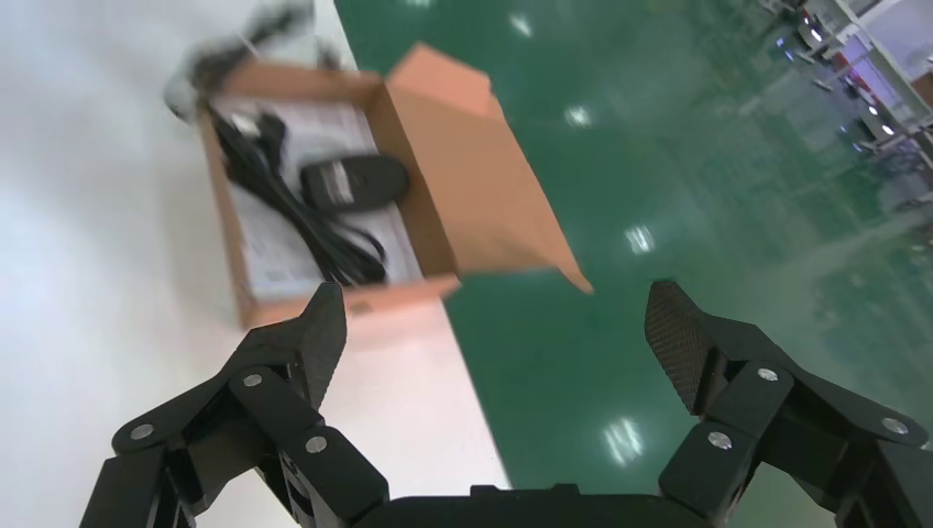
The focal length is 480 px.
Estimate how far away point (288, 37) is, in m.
0.515
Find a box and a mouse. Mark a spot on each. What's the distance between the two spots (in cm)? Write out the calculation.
Box: at (485, 187), depth ≈ 50.2 cm
Mouse: at (353, 179), depth ≈ 42.1 cm
Offset across the image ≈ 11.9 cm
Depth offset = 50.2 - 42.1 = 8.1 cm
Total distance = √(offset across the image² + depth offset²) = √(11.9² + 8.1²) = 14.4 cm
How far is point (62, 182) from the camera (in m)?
0.330
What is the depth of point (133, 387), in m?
0.302
